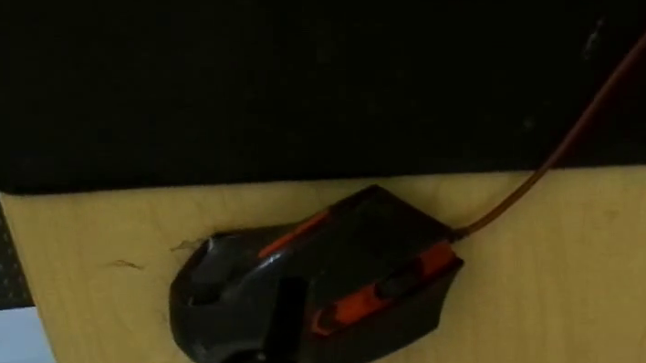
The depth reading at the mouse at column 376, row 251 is 24.5 centimeters.
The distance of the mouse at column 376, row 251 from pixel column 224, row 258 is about 5.8 centimeters.
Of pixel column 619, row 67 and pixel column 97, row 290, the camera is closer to pixel column 619, row 67.
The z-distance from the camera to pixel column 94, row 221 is 26.9 centimeters.
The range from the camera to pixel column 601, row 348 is 28.6 centimeters.
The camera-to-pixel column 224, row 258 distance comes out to 25.7 centimeters.
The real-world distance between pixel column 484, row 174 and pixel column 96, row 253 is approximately 15.7 centimeters.
